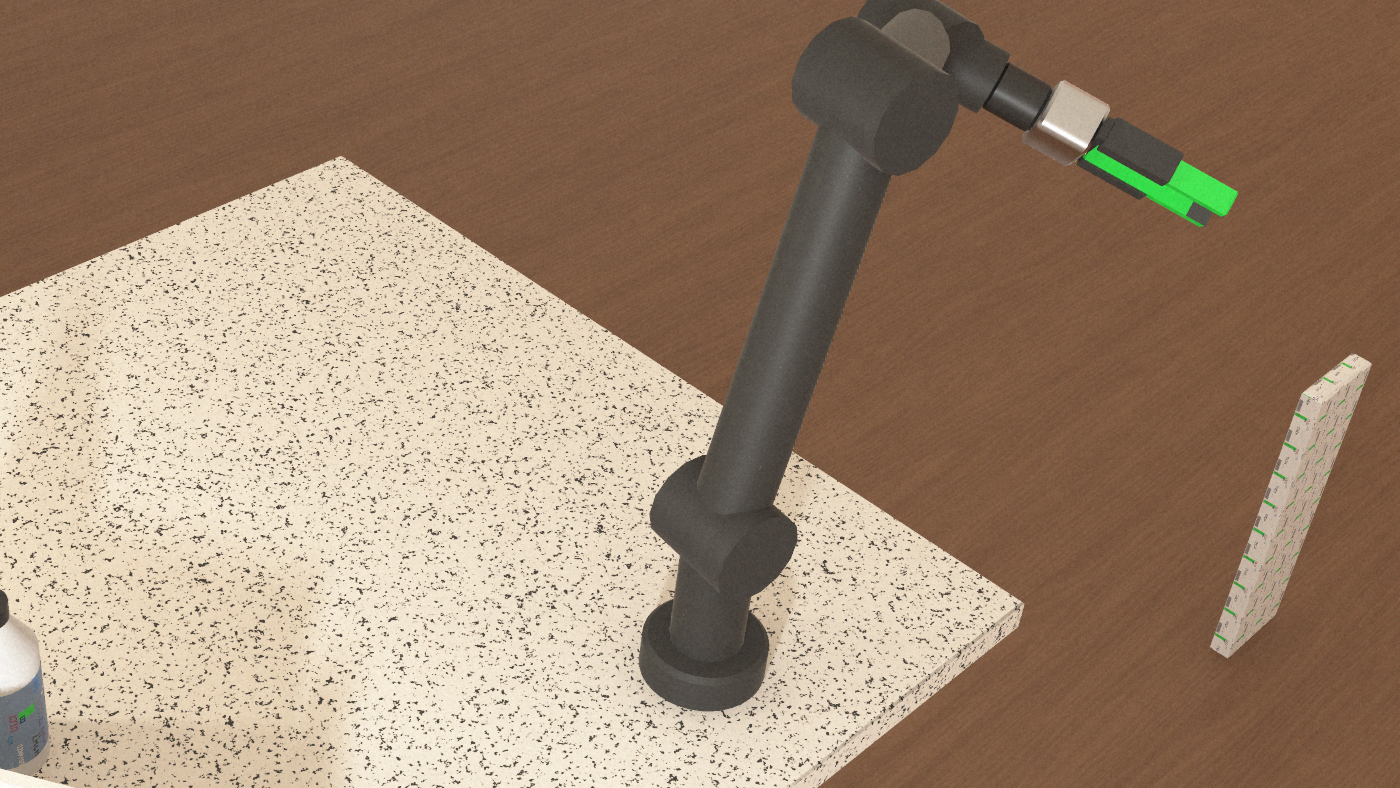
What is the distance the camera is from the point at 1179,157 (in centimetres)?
166.8

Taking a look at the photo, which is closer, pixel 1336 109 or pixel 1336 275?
pixel 1336 275

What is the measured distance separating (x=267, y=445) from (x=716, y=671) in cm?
44.7

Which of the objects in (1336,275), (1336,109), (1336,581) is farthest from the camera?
(1336,109)

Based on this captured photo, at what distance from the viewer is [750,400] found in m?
1.424

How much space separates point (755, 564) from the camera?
1.481m

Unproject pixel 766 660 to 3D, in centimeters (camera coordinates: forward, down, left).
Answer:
(156.6, 19.8, -4.9)

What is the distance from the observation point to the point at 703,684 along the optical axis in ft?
5.029

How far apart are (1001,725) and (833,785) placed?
27.0 cm

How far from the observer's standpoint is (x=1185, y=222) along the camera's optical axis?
12.894 feet

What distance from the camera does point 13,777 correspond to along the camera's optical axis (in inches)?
50.55

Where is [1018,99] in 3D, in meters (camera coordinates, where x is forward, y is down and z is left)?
(1.691, -0.236, -0.255)

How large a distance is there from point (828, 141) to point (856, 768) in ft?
5.167

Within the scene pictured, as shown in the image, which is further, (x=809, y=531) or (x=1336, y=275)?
(x=1336, y=275)

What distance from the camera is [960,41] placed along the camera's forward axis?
66.14 inches

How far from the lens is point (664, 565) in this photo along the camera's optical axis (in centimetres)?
167.5

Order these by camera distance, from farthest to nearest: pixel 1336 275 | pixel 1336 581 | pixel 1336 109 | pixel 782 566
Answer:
pixel 1336 109 > pixel 1336 275 > pixel 1336 581 > pixel 782 566

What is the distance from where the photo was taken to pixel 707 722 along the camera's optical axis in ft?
5.074

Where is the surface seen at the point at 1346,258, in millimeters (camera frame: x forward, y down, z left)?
(3893, -250, -1194)

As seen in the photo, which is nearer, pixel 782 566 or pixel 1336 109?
pixel 782 566

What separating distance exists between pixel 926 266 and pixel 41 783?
260.5 centimetres

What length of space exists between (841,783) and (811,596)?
1.135m

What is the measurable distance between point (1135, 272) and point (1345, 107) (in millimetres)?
884
